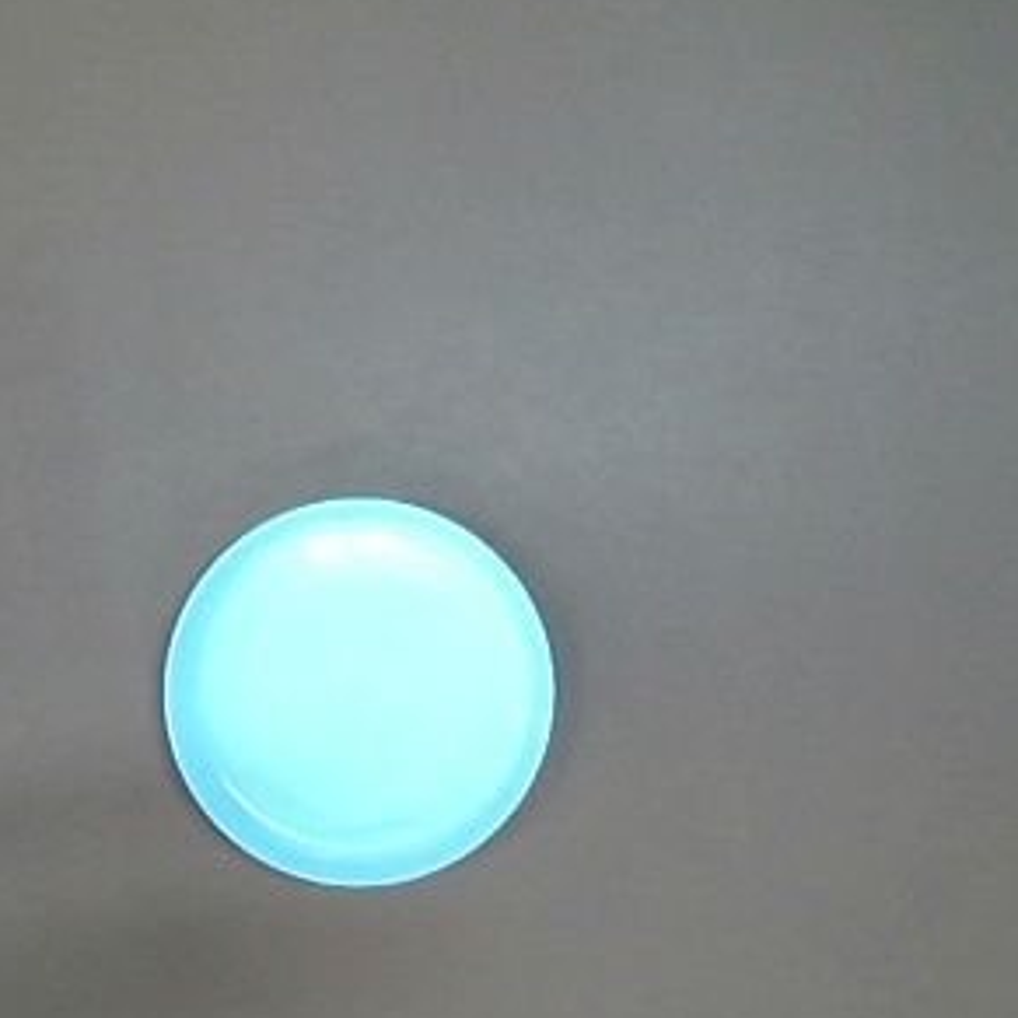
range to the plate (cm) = 65.9
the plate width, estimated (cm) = 18.8
